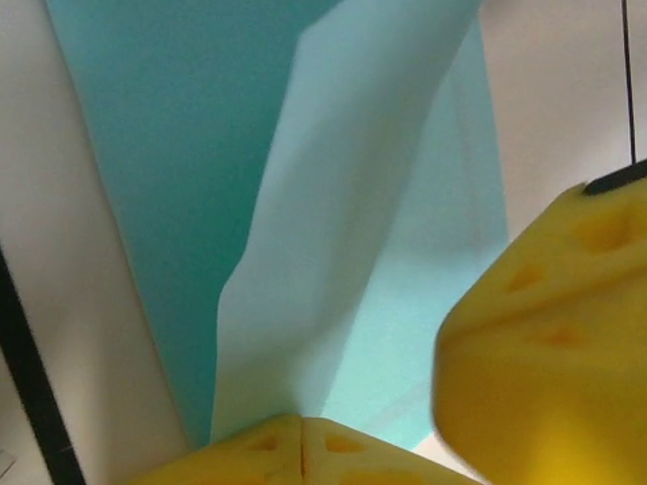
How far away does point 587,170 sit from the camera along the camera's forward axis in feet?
0.56

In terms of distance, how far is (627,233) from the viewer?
7.6 centimetres

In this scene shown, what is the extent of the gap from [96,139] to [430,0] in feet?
0.26

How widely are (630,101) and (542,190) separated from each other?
68mm

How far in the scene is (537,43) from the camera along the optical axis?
0.15 metres

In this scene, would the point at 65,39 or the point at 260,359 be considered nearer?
the point at 65,39

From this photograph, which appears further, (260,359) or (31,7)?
(260,359)

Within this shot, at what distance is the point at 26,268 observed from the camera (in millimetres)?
65

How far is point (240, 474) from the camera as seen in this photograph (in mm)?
70

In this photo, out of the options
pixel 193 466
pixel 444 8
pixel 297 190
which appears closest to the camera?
pixel 193 466

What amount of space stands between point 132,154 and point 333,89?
0.04m

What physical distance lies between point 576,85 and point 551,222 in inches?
3.98

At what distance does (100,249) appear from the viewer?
7.1 cm

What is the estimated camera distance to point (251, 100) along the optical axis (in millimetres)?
85

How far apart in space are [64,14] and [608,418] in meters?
0.08

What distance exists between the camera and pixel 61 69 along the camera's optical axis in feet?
0.22

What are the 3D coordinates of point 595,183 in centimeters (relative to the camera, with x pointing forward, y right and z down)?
(8.5, 4.2, -0.9)

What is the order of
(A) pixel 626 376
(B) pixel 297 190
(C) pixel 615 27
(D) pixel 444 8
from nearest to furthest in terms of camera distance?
(A) pixel 626 376 → (B) pixel 297 190 → (D) pixel 444 8 → (C) pixel 615 27

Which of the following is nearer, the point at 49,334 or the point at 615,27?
the point at 49,334

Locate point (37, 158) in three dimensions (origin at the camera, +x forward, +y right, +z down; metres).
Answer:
(0.065, -0.036, -0.011)

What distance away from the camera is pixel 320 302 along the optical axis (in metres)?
0.10

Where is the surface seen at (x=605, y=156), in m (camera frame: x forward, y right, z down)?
(0.179, 0.091, -0.028)
